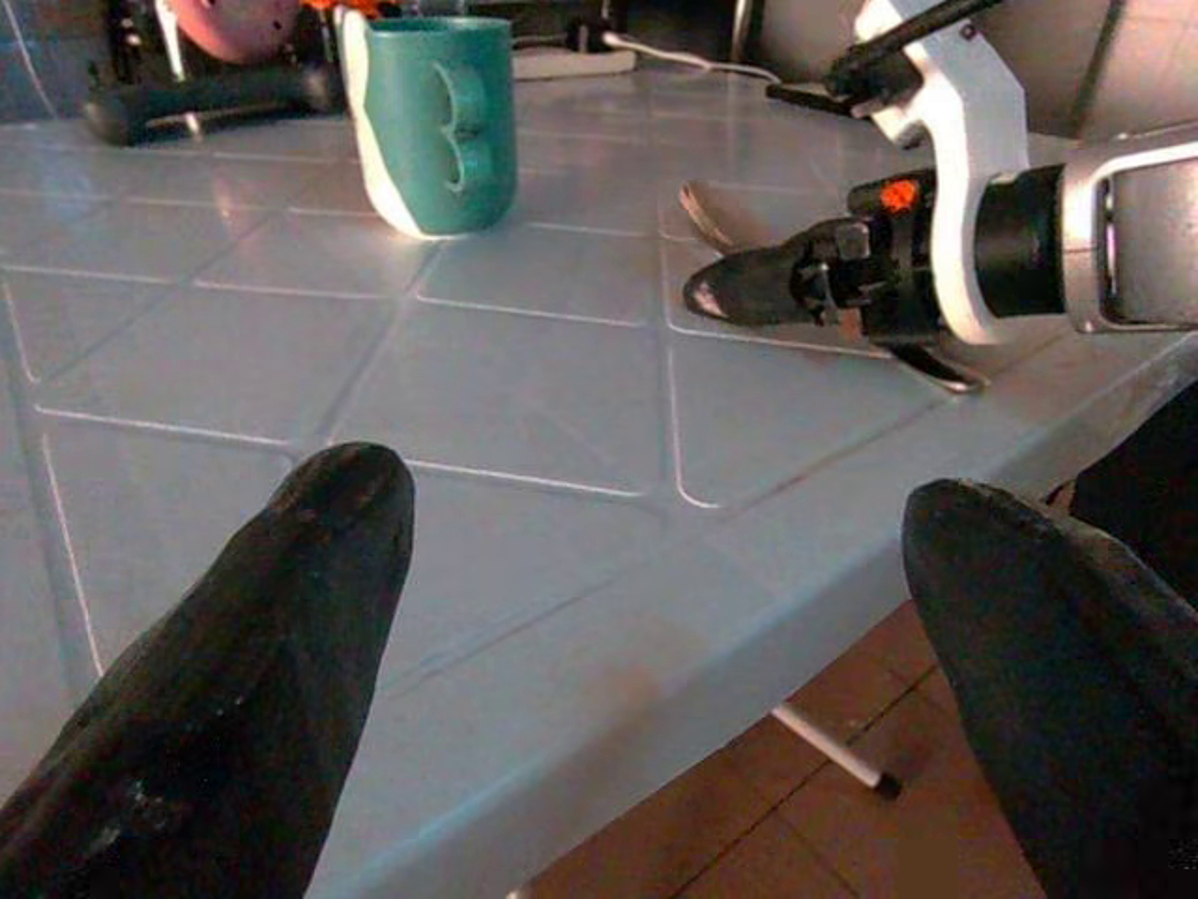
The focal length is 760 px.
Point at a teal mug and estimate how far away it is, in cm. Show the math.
Pixel: (425, 79)
Endpoints: (356, 126), (513, 118)
Apparent span = √((513 - 356)² + (126 - 118)²) = 157 px
Real span ≈ 7.1 cm
Distance = focal length · real span / apparent span = 760 · 7.1 / 157 = 34.4 cm
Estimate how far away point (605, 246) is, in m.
0.363
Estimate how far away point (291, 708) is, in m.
0.066
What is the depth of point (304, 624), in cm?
6.7
